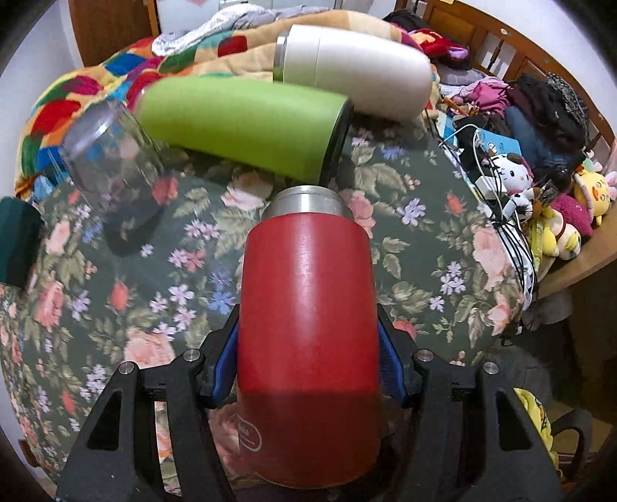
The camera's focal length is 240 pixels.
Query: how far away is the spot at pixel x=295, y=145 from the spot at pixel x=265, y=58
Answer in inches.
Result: 18.6
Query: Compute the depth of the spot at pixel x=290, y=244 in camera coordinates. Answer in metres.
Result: 0.089
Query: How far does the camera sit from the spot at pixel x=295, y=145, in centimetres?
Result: 12.5
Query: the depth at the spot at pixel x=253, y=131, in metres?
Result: 0.128
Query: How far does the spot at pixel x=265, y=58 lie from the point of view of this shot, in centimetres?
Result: 40.2
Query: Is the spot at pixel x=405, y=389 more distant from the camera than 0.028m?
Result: Yes
